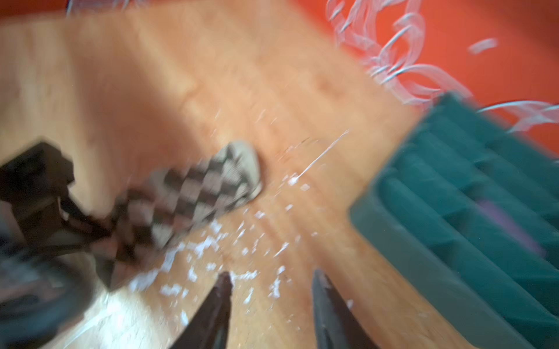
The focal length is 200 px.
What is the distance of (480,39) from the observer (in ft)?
1.174

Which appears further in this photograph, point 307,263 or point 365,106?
point 365,106

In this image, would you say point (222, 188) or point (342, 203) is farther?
point (342, 203)

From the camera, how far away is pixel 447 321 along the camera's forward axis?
25.5 centimetres

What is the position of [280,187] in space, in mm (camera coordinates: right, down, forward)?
(11, 26, 309)

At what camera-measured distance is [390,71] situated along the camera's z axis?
1.629 feet

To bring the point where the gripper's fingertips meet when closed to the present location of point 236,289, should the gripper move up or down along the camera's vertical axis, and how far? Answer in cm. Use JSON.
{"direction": "down", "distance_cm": 8.4}

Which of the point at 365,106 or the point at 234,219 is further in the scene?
the point at 365,106

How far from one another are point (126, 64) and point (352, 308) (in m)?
0.545

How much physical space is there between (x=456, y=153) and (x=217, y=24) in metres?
0.583

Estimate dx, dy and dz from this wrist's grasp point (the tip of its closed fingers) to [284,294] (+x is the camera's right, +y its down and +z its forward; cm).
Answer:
(1.4, 9.3, 14.5)

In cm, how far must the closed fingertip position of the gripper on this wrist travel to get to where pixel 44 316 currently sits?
13.7

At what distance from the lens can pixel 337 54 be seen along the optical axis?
52.4cm

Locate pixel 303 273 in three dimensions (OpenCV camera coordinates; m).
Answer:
(0.039, 0.127, 0.254)

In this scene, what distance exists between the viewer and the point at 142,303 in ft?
0.702

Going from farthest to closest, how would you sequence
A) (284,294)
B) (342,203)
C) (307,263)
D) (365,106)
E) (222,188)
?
(365,106) > (342,203) > (222,188) > (307,263) > (284,294)

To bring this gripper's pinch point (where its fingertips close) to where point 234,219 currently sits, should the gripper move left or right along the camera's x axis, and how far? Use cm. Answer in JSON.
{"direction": "left", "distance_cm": 5.4}

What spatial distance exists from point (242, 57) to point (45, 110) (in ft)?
1.175

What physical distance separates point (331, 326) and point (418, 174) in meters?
0.298

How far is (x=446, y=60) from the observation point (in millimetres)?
406

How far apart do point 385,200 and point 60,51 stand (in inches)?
24.63

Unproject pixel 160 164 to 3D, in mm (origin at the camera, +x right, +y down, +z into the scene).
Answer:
(-170, -7, 296)

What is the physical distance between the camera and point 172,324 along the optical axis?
0.689 feet

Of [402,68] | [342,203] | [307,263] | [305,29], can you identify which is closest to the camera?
[307,263]

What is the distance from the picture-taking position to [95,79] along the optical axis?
0.353 m

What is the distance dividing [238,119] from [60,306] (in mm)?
298

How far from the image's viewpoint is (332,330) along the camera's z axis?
68mm
